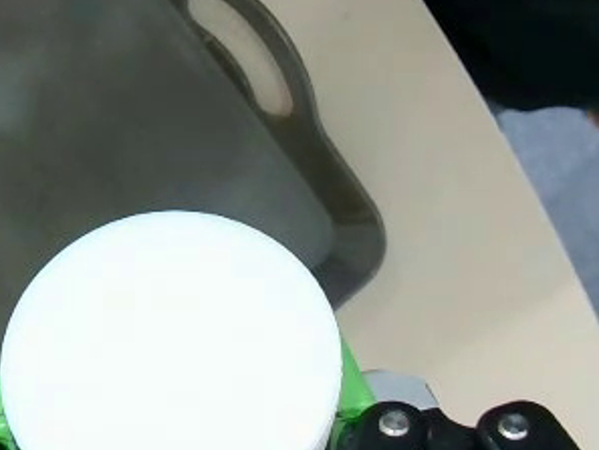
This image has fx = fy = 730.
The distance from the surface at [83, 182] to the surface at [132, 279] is 27.7 centimetres.
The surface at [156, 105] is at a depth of 38.3 centimetres.
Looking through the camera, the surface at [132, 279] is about 11.6 centimetres away.
